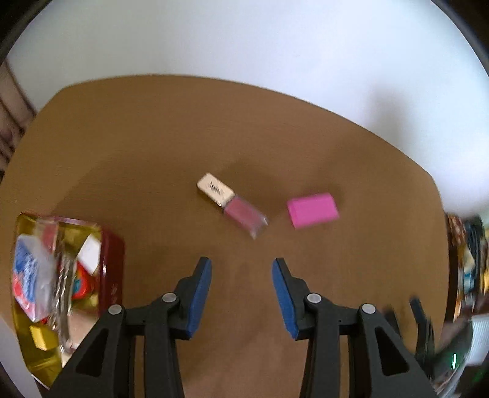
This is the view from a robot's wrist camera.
How wide is the pink block, for grasping purposes? Roughly is fine.
Answer: 4 centimeters
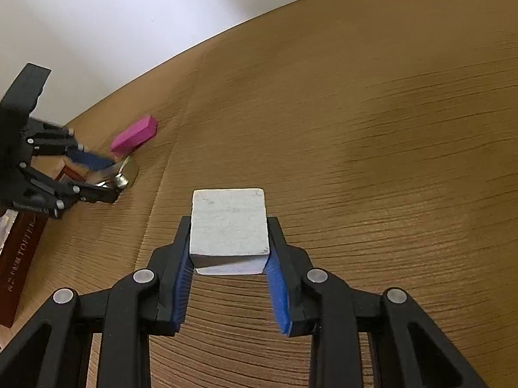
How wide is the white cube, for grasping purposes?
Options: 3 centimeters | 6 centimeters
Answer: 3 centimeters
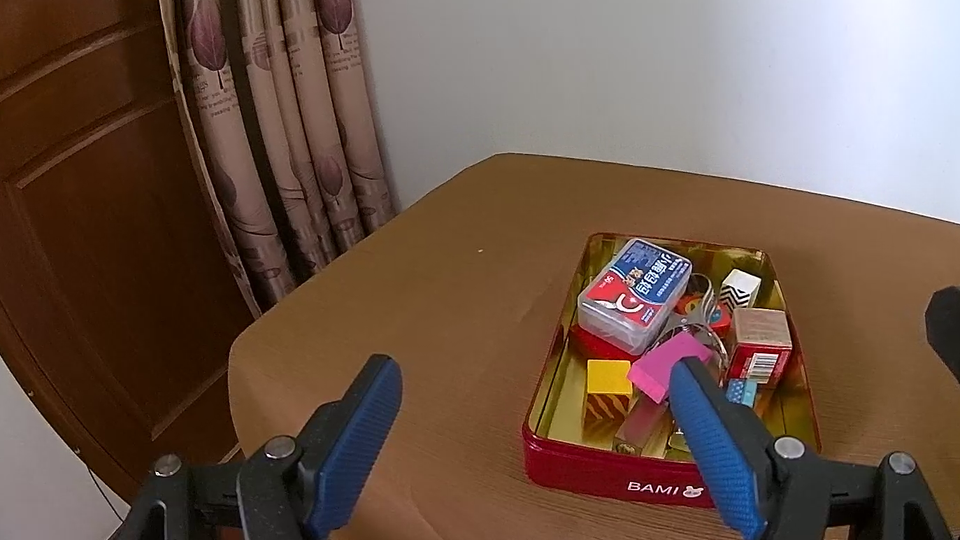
How wide is the yellow block, for grasping purposes?
Options: 3 centimeters | 7 centimeters
Answer: 3 centimeters
